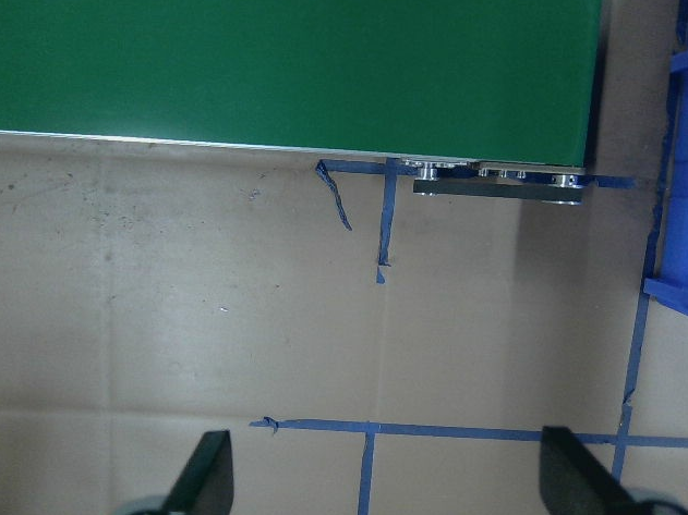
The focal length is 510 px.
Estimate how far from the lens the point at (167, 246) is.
About 45.1 centimeters.
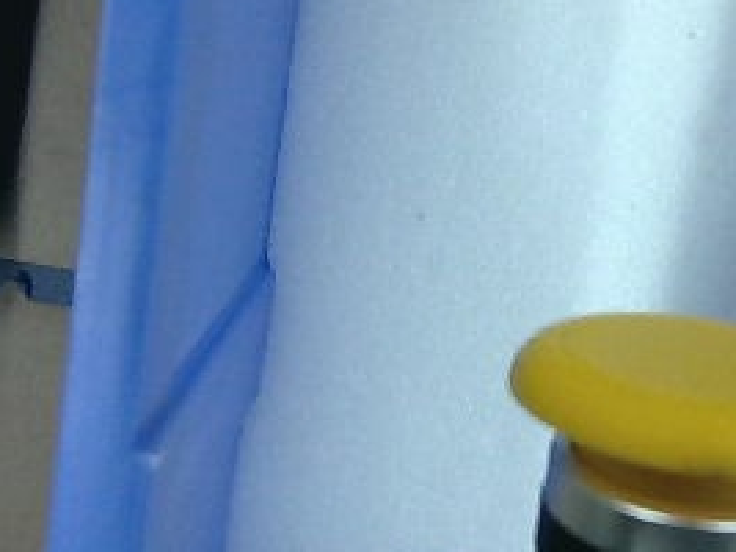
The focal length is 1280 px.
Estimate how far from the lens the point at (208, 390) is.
About 25.1 centimeters.
